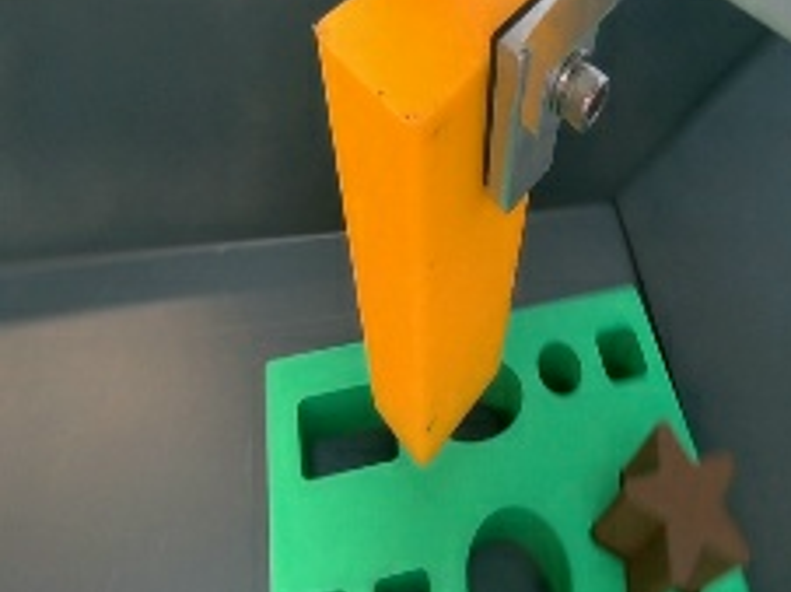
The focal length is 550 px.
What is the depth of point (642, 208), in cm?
42.1
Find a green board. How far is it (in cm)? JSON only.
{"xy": [579, 383], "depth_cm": 31.8}
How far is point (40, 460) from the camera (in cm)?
32.4
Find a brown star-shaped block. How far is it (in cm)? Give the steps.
Pixel: (670, 523)
Edge pixels: (608, 547), (725, 485)
Size in pixels = √((725 − 608)² + (547 − 485)²) = 132 px
Actual size ≈ 6.1 cm
Distance from the camera = focal length × actual size ÷ size in pixels = 550 × 6.1 ÷ 132 = 25.4 cm
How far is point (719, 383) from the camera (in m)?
0.348
